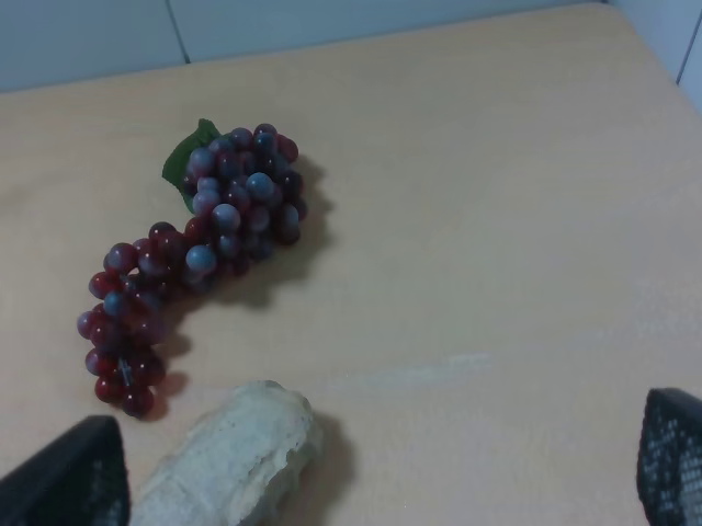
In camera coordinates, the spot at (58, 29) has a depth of 604 mm.
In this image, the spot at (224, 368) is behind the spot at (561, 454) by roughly 62 mm.
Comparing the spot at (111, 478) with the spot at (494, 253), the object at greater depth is the spot at (494, 253).
